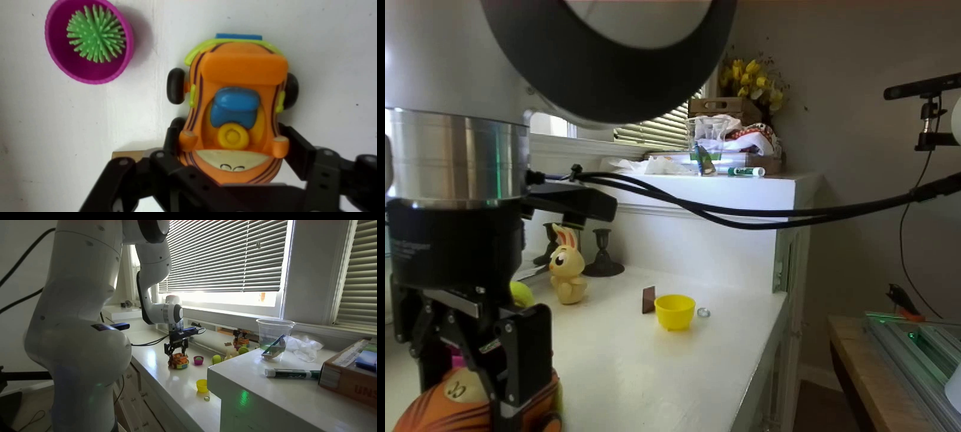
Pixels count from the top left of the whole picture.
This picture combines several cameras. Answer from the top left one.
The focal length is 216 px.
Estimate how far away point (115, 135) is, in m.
0.208
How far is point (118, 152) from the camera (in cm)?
21.4
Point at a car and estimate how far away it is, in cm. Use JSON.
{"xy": [244, 68], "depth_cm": 12.1}
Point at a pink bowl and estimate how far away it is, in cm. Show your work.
Location: (94, 80)
Endpoints: (46, 42), (133, 42)
Apparent size = 133 − 46 = 87 px
Actual size ≈ 5.7 cm
Depth = focal length × actual size / apparent size = 216 × 5.7 / 87 = 14.2 cm
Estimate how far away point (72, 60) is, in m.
0.157
